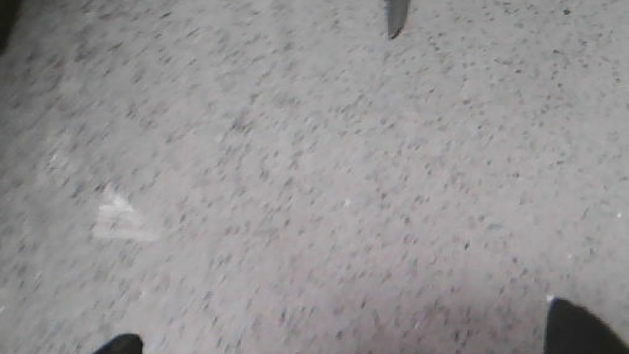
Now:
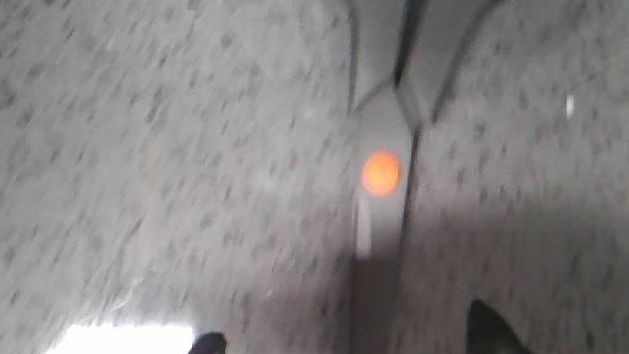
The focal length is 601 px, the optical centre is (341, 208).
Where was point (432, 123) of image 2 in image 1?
out of view
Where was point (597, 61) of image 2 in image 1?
out of view
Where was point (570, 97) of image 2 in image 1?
out of view
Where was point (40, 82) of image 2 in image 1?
out of view
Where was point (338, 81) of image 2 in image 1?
out of view
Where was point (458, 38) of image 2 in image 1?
out of view
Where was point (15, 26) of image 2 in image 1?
out of view
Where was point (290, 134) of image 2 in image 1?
out of view
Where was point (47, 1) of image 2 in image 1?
out of view
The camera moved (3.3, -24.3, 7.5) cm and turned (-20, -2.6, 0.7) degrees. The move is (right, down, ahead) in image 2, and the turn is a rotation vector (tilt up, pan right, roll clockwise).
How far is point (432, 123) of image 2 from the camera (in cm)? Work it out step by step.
In image 1: out of view, so can't triangulate
Estimated depth ≈ 16.9 cm
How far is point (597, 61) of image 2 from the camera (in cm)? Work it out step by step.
In image 1: out of view, so can't triangulate
Estimated depth ≈ 16.8 cm
